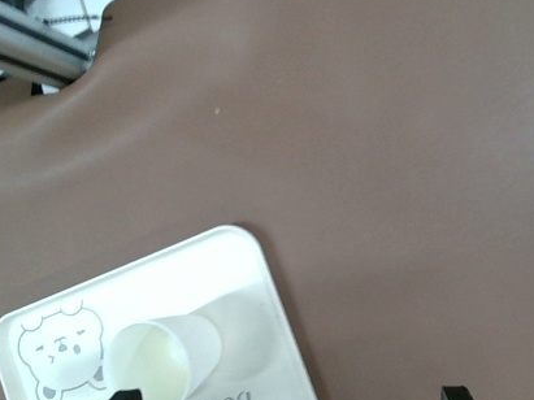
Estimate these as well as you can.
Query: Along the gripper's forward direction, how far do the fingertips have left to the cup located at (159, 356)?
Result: Estimated 10.8 in.
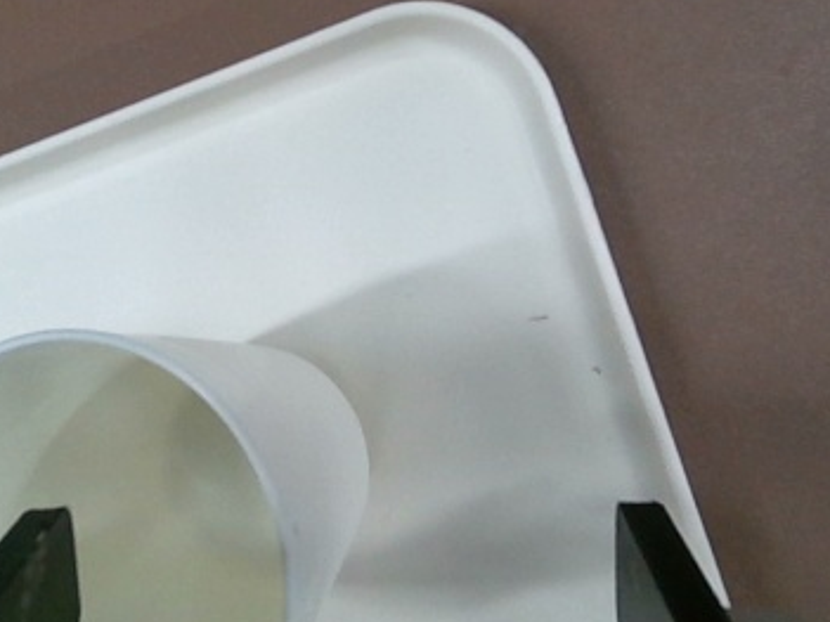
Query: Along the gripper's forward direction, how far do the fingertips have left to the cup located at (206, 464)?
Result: Estimated 2.1 in.
